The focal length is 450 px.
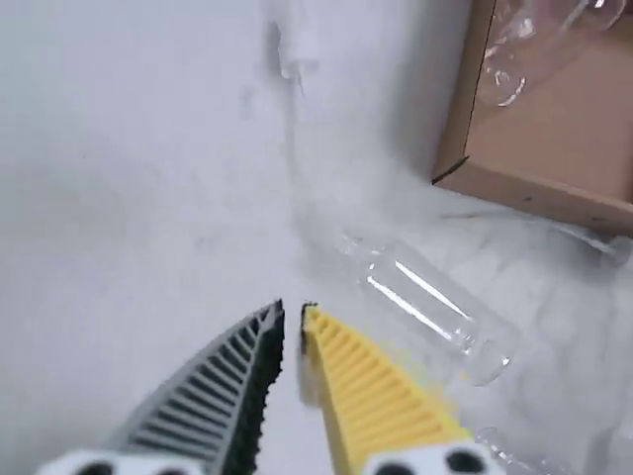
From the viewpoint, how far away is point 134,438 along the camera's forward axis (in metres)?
0.080

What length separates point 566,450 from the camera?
264 mm

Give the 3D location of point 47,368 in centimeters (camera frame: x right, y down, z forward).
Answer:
(-15.5, 7.3, 25.8)

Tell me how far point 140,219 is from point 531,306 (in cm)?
24.1

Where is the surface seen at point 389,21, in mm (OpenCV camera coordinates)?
(47, -142, 290)

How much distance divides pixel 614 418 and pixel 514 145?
176 millimetres

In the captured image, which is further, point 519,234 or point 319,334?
point 519,234

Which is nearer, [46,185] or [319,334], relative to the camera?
[319,334]

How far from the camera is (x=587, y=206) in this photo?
0.246 meters

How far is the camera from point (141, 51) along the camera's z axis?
11.13 inches

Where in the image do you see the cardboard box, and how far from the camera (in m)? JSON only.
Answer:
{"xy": [534, 195], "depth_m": 0.250}

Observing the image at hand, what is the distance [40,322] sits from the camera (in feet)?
0.857

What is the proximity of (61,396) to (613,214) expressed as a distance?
32.7cm

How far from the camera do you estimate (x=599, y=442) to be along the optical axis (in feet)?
0.870

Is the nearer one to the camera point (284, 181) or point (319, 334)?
point (319, 334)

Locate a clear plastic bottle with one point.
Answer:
(424, 307)

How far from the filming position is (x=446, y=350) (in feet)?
0.870

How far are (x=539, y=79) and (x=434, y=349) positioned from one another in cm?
18.7

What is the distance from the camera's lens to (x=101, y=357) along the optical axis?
0.259 meters
